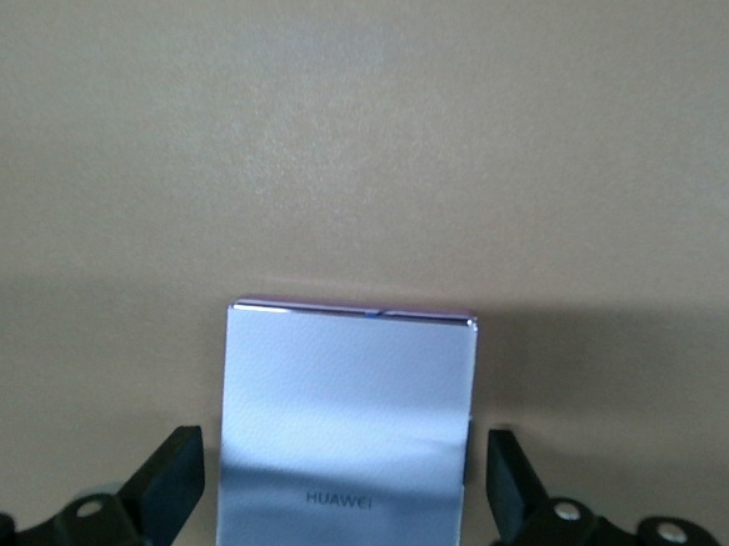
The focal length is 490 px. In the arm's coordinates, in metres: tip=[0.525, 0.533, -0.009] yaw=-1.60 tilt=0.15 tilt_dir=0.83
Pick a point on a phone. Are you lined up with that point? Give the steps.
Phone: at (344, 432)
Where the gripper would land: (350, 441)
Gap right in the image ≈ 0.004 m
Gap up in the image ≈ 0.013 m
Image right, in the arm's axes = (cos(yaw), sin(yaw)) = (cos(-1.60), sin(-1.60)) = (-0.029, -1.000)
Image up, in the arm's axes = (-sin(yaw), cos(yaw)) = (1.000, -0.029)
Move = gap right × image right + gap up × image up = 0.004 × (-0.029, -1.000) + 0.013 × (1.000, -0.029) = (0.013, -0.004) m
Goal = tip + move = (0.525, 0.533) + (0.013, -0.004) = (0.538, 0.529) m
Length of the move = √(0.013² + (-0.004)²) = 0.014 m
Lined up (within 0.02 m)? 0.014 < 0.02, so yes
